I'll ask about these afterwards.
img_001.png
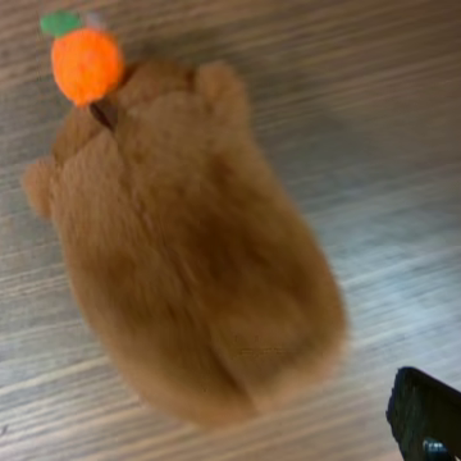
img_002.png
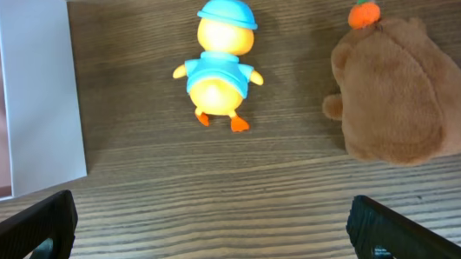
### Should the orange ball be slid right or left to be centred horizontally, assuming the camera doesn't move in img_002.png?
left

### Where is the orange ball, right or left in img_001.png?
left

